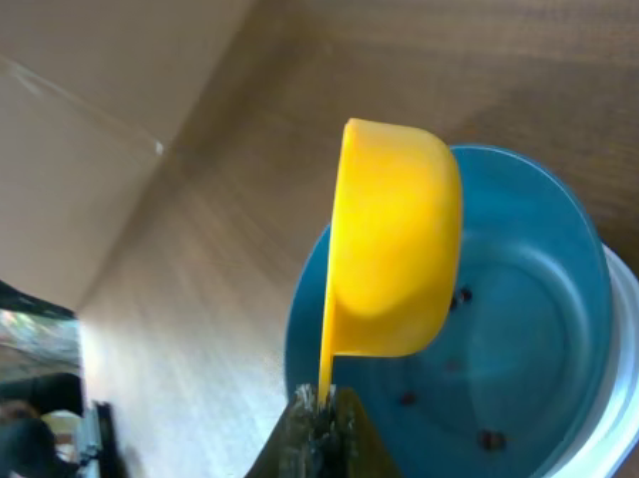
Prompt: how long is the thing, the yellow scoop
(in inches)
Response: 2.2 inches.

Prompt: Before I pick it up, is the yellow scoop wider than 0.7 inches? Answer yes or no.
Response: Yes.

Prompt: Checking: how far is the yellow scoop from my camera right now in inches?
Response: 4.0 inches.

